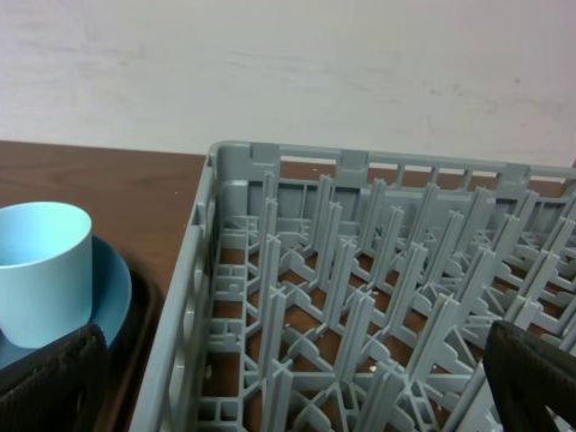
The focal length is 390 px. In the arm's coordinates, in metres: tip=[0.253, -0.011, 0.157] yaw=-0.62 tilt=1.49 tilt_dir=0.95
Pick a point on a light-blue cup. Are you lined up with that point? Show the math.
Light-blue cup: at (27, 270)
Where the gripper would land if lowered vertically: below the image
Gap right in the image ≈ -0.147 m
Gap up in the image ≈ 0.113 m
Image right, in the arm's axes = (cos(yaw), sin(yaw)) = (cos(-0.62), sin(-0.62)) = (0.814, -0.581)
Image up, in the arm's axes = (-sin(yaw), cos(yaw)) = (0.581, 0.814)
Move = gap right × image right + gap up × image up = -0.147 × (0.814, -0.581) + 0.113 × (0.581, 0.814) = (-0.054, 0.177) m
Goal = tip + move = (0.253, -0.011) + (-0.054, 0.177) = (0.199, 0.166) m
Distance to move = √((-0.054)² + 0.177²) = 0.185 m
Lined up (within 0.02 m)? 0.185 ≥ 0.02, so no
